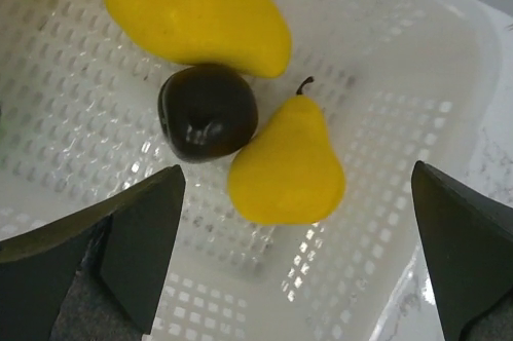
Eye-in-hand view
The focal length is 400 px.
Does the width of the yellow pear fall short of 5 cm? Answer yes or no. no
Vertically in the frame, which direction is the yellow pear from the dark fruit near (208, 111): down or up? down
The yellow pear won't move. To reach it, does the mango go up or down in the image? down
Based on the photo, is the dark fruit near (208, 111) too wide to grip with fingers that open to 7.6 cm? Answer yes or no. no
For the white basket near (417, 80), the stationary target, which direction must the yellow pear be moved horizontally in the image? right
